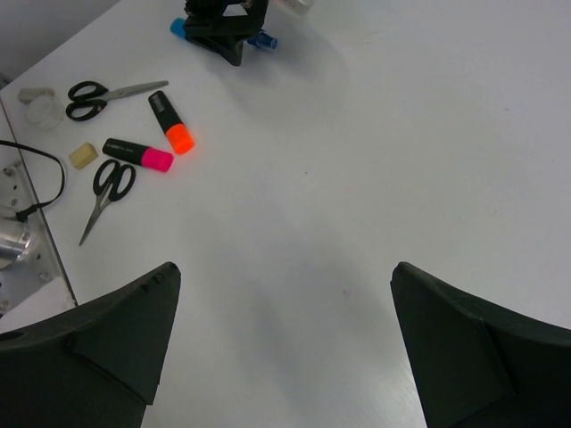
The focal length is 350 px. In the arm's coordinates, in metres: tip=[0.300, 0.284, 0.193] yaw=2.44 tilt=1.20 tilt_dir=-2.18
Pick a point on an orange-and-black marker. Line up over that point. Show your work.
Orange-and-black marker: at (177, 134)
Where the gripper would land: (337, 311)
Offset right in the image: about -0.181 m
Offset up in the image: about 0.215 m
Image right, in the arm's axes = (cos(yaw), sin(yaw)) = (cos(2.44), sin(2.44)) = (-0.764, 0.645)
Image up, in the arm's axes = (-sin(yaw), cos(yaw)) = (-0.645, -0.764)
Move = offset right * image right + offset up * image up = -0.181 * (-0.764, 0.645) + 0.215 * (-0.645, -0.764) = (0.000, -0.281) m
Target = tip + move = (0.300, 0.284) + (0.000, -0.281) = (0.300, 0.003) m
Length of the move = sqrt(0.000^2 + (-0.281)^2) = 0.281 m
Lined up before the move (within 0.02 m)? 0.281 >= 0.02, so no
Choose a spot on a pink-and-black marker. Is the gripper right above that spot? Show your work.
Pink-and-black marker: at (136, 153)
Where the gripper would land: (337, 311)
Offset right in the image: about -0.236 m
Offset up in the image: about 0.195 m
Image right, in the arm's axes = (cos(yaw), sin(yaw)) = (cos(2.44), sin(2.44)) = (-0.764, 0.645)
Image up, in the arm's axes = (-sin(yaw), cos(yaw)) = (-0.645, -0.764)
Move = offset right * image right + offset up * image up = -0.236 * (-0.764, 0.645) + 0.195 * (-0.645, -0.764) = (0.055, -0.301) m
Target = tip + move = (0.300, 0.284) + (0.055, -0.301) = (0.355, -0.017) m
Length of the move = sqrt(0.055^2 + (-0.301)^2) = 0.306 m
Lined up (within 0.02 m)? 0.306 >= 0.02, so no
